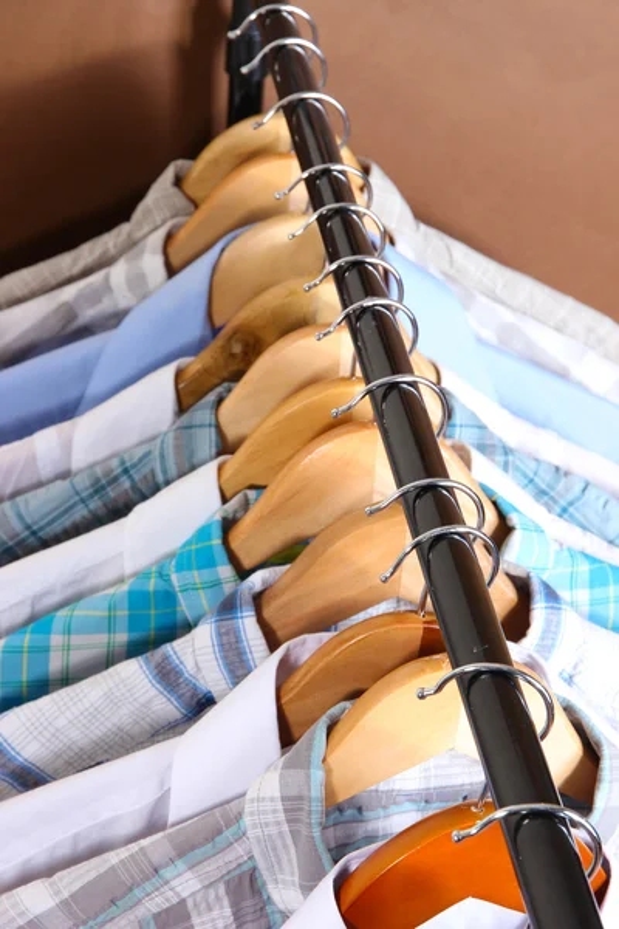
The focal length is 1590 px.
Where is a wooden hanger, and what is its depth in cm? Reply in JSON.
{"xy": [432, 733], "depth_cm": 80.0}
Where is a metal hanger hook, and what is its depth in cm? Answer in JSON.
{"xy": [540, 812], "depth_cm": 62.0}
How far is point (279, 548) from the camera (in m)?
0.919
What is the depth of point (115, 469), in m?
1.012
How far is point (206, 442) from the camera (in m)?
0.993
